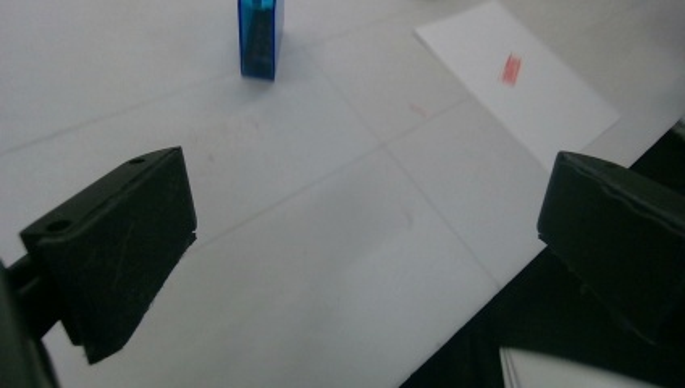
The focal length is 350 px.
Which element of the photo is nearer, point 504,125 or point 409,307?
point 409,307

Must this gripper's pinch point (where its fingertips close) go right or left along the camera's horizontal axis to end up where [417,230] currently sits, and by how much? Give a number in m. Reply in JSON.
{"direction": "right", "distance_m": 0.038}

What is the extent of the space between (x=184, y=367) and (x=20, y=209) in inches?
4.19

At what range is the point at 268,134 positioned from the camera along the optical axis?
20.6 cm

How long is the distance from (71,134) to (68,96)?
0.026m

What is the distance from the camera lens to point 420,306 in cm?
17.9

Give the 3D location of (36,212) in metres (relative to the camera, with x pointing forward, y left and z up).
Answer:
(0.161, 0.141, -0.008)

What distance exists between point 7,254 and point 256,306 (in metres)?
0.109

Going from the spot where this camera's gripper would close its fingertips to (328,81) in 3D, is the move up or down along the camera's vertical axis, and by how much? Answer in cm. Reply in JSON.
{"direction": "up", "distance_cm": 7.0}

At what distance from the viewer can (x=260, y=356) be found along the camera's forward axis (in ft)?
0.505

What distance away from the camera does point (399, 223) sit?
0.197 meters

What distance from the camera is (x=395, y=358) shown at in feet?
0.543

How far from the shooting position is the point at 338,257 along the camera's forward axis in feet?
0.595

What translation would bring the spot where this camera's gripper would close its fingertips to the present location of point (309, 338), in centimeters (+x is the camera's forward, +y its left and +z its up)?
(5.4, 2.0, -7.1)

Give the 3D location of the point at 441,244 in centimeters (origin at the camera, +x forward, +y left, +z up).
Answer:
(19.7, -5.6, -2.8)

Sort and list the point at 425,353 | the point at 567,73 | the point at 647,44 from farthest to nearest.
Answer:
1. the point at 647,44
2. the point at 567,73
3. the point at 425,353

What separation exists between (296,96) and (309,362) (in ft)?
0.503

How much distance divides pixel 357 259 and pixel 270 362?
0.209 ft

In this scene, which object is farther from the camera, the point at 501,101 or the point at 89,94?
the point at 501,101

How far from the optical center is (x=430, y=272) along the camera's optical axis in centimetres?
18.9

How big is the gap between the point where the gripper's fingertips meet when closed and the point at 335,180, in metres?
0.094

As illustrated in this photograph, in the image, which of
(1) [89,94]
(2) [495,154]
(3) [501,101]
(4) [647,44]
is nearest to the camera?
(1) [89,94]

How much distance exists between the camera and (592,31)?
1.071 feet

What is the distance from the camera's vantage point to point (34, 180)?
0.549 ft

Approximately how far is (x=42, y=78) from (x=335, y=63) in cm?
17.0

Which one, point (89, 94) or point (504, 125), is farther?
point (504, 125)

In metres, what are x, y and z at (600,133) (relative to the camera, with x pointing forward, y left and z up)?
(0.267, -0.197, 0.047)
